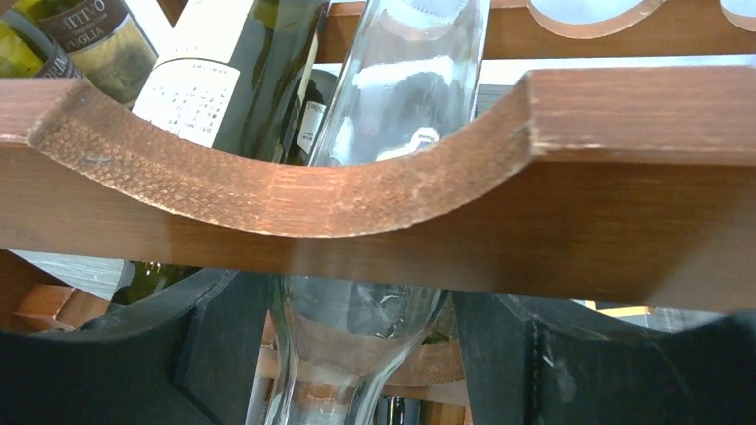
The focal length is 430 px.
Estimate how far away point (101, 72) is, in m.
0.308
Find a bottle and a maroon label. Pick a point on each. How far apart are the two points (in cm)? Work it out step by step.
Bottle: at (223, 86), depth ≈ 18.5 cm
Maroon label: at (84, 25), depth ≈ 29.0 cm
Gap in the image plane ≈ 14.9 cm
Depth gap = 29.0 − 18.5 = 10.5 cm
Distance = √(gap in the image plane² + depth gap²) = √(14.9² + 10.5²) = 18.2 cm
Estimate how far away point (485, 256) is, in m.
0.063
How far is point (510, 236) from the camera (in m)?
0.058
